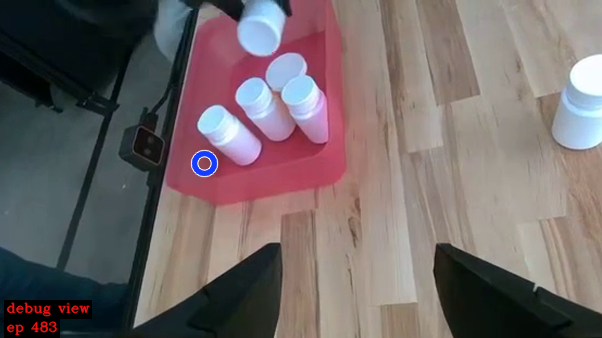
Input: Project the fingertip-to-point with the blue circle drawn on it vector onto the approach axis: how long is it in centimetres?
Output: approx. 33.0 cm
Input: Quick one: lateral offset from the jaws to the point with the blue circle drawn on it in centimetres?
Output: 16.9 cm left
